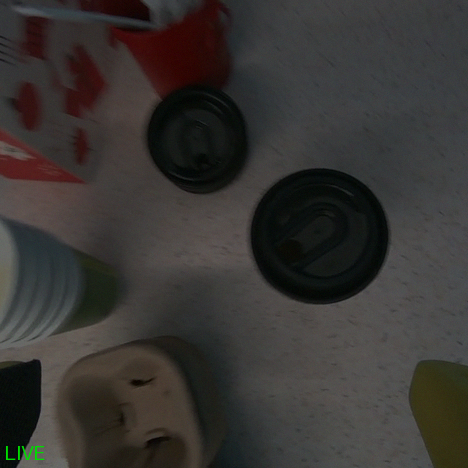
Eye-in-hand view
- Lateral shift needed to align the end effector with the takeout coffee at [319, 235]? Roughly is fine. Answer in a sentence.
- Seen from the wrist camera, the takeout coffee at [319, 235] is offset from the fingertips by 6 cm right.
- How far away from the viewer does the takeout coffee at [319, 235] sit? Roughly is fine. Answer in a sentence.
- In camera coordinates, the takeout coffee at [319, 235] has a depth of 24 cm.
